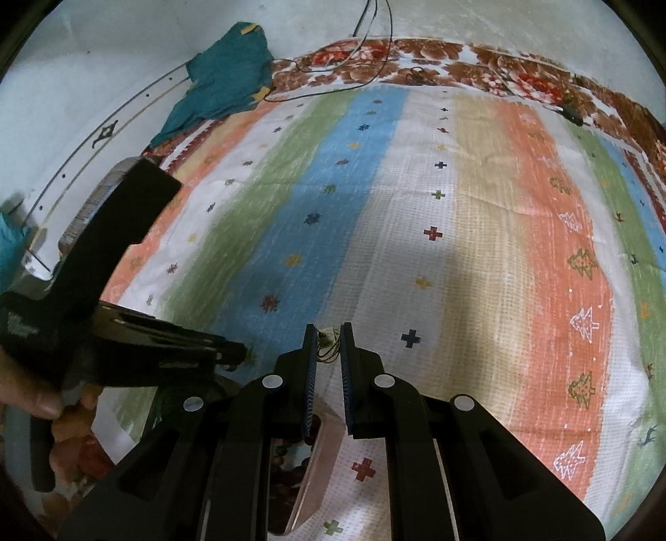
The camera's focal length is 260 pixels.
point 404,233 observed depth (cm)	26
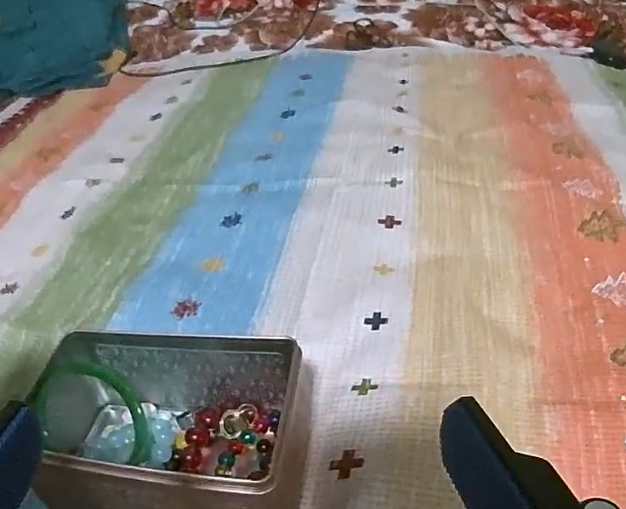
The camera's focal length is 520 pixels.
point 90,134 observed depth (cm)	67
